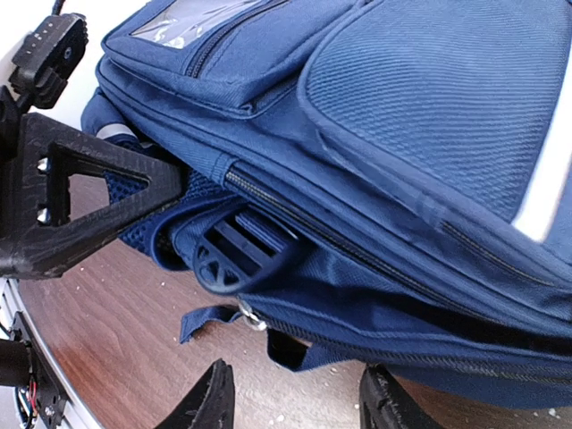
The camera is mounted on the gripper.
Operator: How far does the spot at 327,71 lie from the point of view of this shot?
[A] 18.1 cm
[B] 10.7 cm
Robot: B
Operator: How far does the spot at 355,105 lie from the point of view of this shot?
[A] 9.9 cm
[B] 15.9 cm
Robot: A
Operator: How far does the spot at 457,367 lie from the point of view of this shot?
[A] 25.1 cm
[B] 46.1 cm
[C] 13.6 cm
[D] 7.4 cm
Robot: D
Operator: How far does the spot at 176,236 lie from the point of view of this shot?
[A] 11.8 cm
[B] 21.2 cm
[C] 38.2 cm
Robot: A
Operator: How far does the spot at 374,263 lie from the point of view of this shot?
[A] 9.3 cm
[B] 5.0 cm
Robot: A
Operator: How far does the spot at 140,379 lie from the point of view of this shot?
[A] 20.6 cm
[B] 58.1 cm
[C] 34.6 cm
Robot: A
